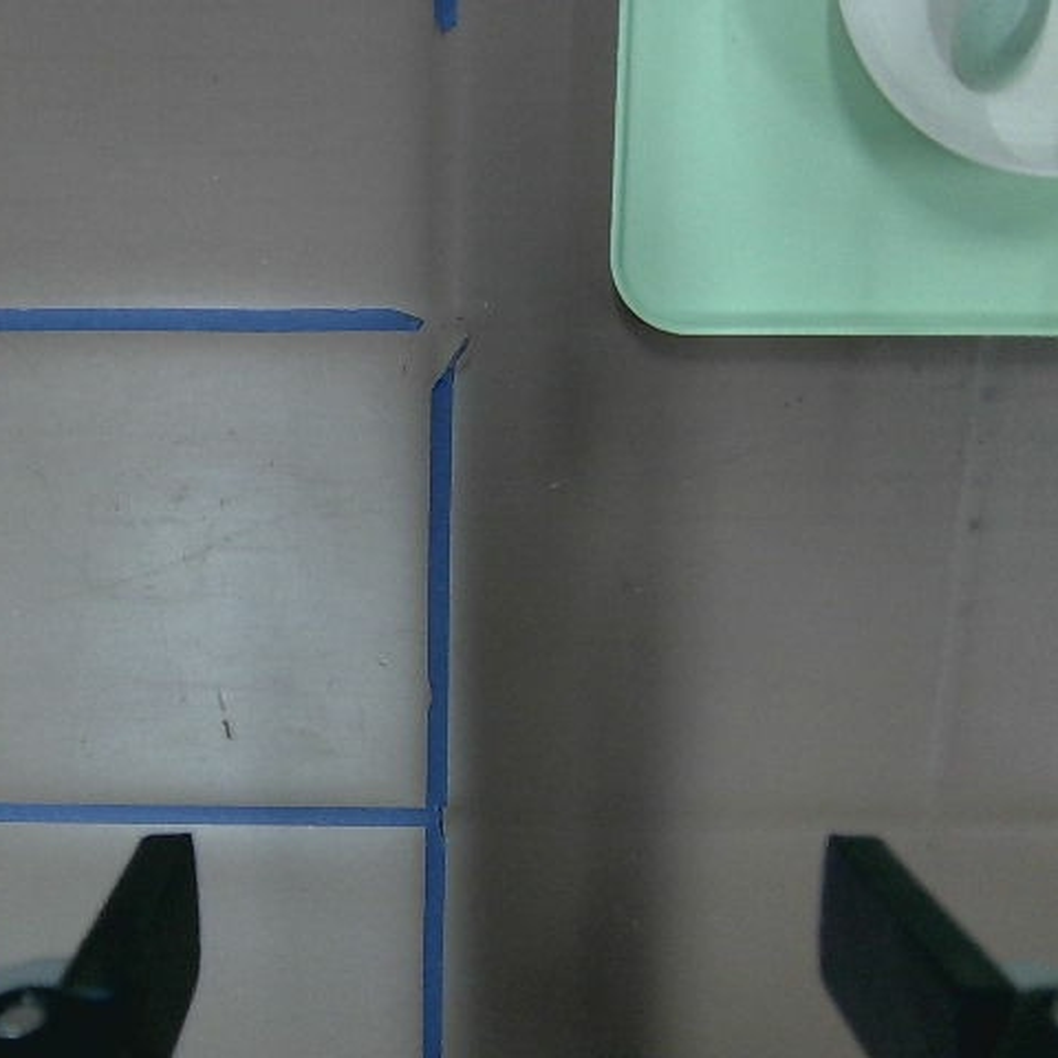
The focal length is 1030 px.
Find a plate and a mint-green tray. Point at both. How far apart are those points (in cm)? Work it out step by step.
Plate: pixel (1037, 122), depth ~ 44.4 cm
Mint-green tray: pixel (781, 203), depth ~ 45.2 cm
Offset across the image ~ 11.3 cm
Depth offset = 45.2 - 44.4 = 0.8 cm
Total distance = sqrt(offset across the image**2 + depth offset**2) = sqrt(11.3**2 + 0.8**2) = 11.3 cm
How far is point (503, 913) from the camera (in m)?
0.520
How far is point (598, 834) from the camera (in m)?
0.511
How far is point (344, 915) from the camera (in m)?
0.521
